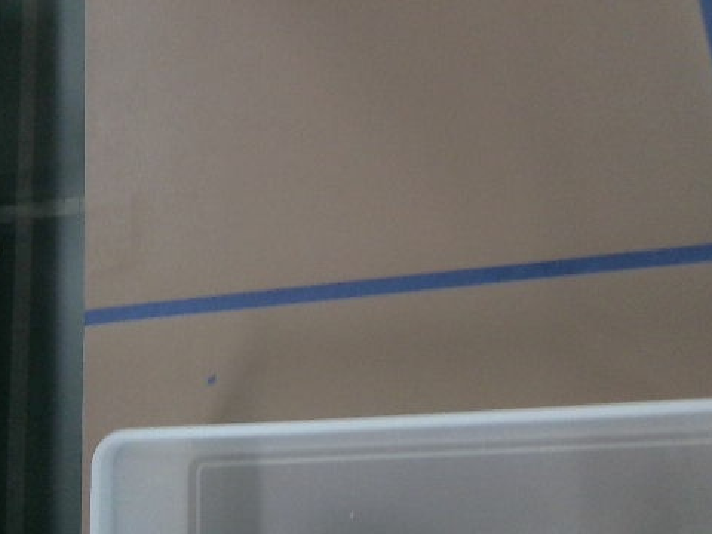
I need to know which is nearer the camera, point (404, 166) or point (570, 478).
1: point (570, 478)
2: point (404, 166)
Answer: 1
Find the depth of point (589, 227).
1: 11.7 centimeters
2: 6.1 centimeters
3: 22.7 centimeters
4: 44.1 centimeters
Answer: 4
Depth estimate for point (711, 505), please.
1: 23.9 centimeters
2: 62.8 centimeters
3: 38.8 centimeters
4: 101.6 centimeters
Answer: 3
What's the distance to point (230, 500) from the camera position?
1: 131.3 centimeters
2: 41.0 centimeters
3: 234.9 centimeters
4: 73.4 centimeters
Answer: 2
What is the Euclidean distance between point (287, 502) and point (230, 500)?
1: 3.5 centimeters
2: 1.2 centimeters
3: 2.1 centimeters
Answer: 1
